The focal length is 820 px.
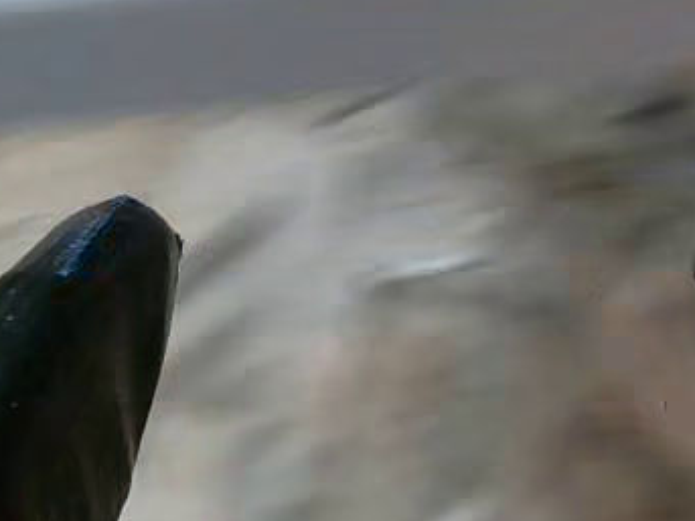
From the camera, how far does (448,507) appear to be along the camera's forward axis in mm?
906

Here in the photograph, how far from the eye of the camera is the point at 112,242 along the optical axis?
85 mm

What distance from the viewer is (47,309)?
7.2 centimetres

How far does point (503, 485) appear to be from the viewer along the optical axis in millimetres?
911

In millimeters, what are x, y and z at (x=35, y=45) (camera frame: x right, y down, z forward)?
(-102, -71, 266)

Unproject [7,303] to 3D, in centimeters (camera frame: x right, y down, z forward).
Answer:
(-3.0, 0.4, 7.2)

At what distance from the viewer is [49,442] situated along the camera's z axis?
67 mm

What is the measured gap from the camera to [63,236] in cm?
8.5

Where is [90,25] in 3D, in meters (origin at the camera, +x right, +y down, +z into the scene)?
(-0.081, -0.074, 0.256)

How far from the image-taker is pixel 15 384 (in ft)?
0.21

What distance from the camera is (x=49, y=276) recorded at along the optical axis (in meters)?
0.08

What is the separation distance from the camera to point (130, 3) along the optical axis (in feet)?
0.81
